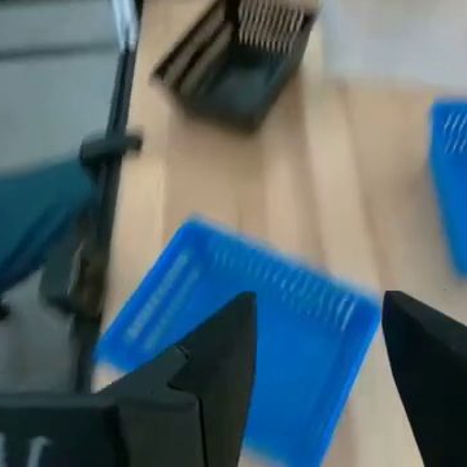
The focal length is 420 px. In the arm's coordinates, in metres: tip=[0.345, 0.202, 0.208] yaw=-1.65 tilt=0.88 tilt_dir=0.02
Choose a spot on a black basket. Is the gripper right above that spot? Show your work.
Black basket: at (227, 69)
Going straight down, the gripper lands at: (328, 401)
Gap right in the image ≈ -0.096 m
Gap up in the image ≈ 0.357 m
Image right, in the arm's axes = (cos(yaw), sin(yaw)) = (cos(-1.65), sin(-1.65)) = (-0.079, -0.997)
Image up, in the arm's axes = (-sin(yaw), cos(yaw)) = (0.997, -0.079)
Move = gap right × image right + gap up × image up = -0.096 × (-0.079, -0.997) + 0.357 × (0.997, -0.079) = (0.364, 0.068) m
Goal = tip + move = (0.345, 0.202) + (0.364, 0.068) = (0.709, 0.270) m
Distance to move = √(0.364² + 0.068²) = 0.370 m
Lined up (within 0.02 m)? 0.370 ≥ 0.02, so no
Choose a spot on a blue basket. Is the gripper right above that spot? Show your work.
Blue basket: at (319, 318)
Going straight down, the gripper lands at: (328, 401)
Gap right in the image ≈ -0.004 m
Gap up in the image ≈ 0.064 m
Image right, in the arm's axes = (cos(yaw), sin(yaw)) = (cos(-1.65), sin(-1.65)) = (-0.079, -0.997)
Image up, in the arm's axes = (-sin(yaw), cos(yaw)) = (0.997, -0.079)
Move = gap right × image right + gap up × image up = -0.004 × (-0.079, -0.997) + 0.064 × (0.997, -0.079) = (0.064, -0.001) m
Goal = tip + move = (0.345, 0.202) + (0.064, -0.001) = (0.409, 0.201) m
Distance to move = √(0.064² + (-0.001)²) = 0.064 m
Lined up (within 0.02 m)? 0.064 ≥ 0.02, so no
